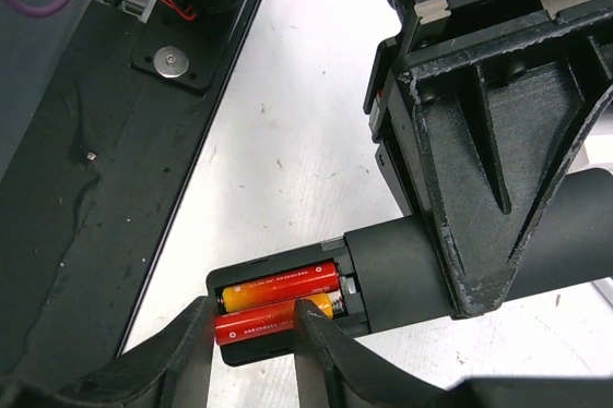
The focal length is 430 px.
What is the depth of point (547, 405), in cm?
3.3
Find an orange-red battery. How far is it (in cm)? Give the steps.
Position in the image: (320, 277)
Opposite edges: (220, 302), (338, 274)
Size in pixels = √((338 - 220)² + (302 - 274)²) = 121 px
True size ≈ 4.4 cm
Distance from the camera = focal length × true size / size in pixels = 430 × 4.4 / 121 = 15.6 cm
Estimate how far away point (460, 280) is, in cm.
14.0
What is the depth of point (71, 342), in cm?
32.2
